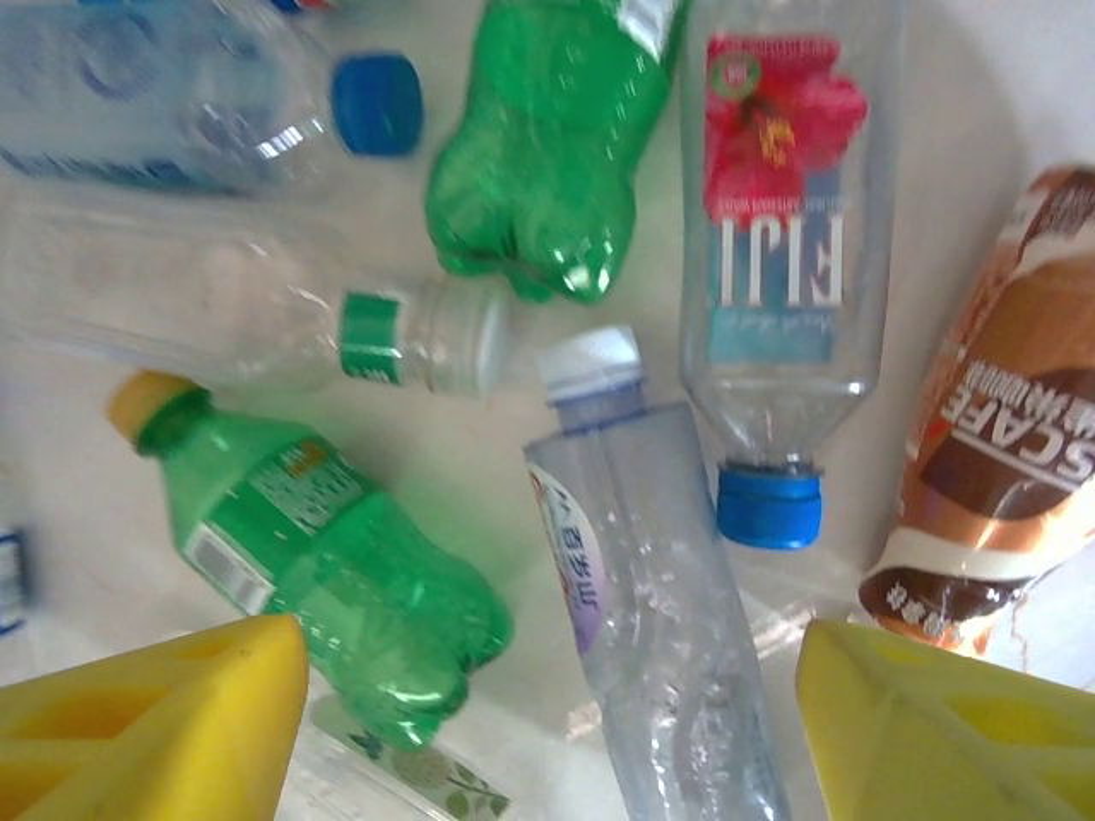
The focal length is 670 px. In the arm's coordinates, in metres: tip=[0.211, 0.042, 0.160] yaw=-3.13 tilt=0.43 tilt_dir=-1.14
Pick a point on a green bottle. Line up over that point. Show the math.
Green bottle: pixel (279, 522)
Spot straight below the gripper: (618, 501)
Error right in the image ~ -0.104 m
Error up in the image ~ -0.010 m
Image right, in the arm's axes = (cos(yaw), sin(yaw)) = (cos(-3.13), sin(-3.13)) = (-1.000, -0.012)
Image up, in the arm's axes = (-sin(yaw), cos(yaw)) = (0.012, -1.000)
Move = error right * image right + error up * image up = -0.104 * (-1.000, -0.012) + (-0.010) * (0.012, -1.000) = (0.104, 0.011) m
Goal = tip + move = (0.211, 0.042) + (0.104, 0.011) = (0.315, 0.053) m
Distance to move = sqrt(0.104**2 + 0.011**2) = 0.105 m
Lined up to begin with (within 0.02 m)? 0.105 >= 0.02, so no
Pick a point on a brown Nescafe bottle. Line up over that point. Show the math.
Brown Nescafe bottle: pixel (998, 488)
Spot straight below the gripper: (618, 501)
Error right in the image ~ 0.099 m
Error up in the image ~ 0.008 m
Image right, in the arm's axes = (cos(yaw), sin(yaw)) = (cos(-3.13), sin(-3.13)) = (-1.000, -0.012)
Image up, in the arm's axes = (-sin(yaw), cos(yaw)) = (0.012, -1.000)
Move = error right * image right + error up * image up = 0.099 * (-1.000, -0.012) + 0.008 * (0.012, -1.000) = (-0.099, -0.009) m
Goal = tip + move = (0.211, 0.042) + (-0.099, -0.009) = (0.112, 0.033) m
Distance to move = sqrt((-0.099)**2 + (-0.009)**2) = 0.099 m
Lined up to begin with (within 0.02 m)? 0.099 >= 0.02, so no
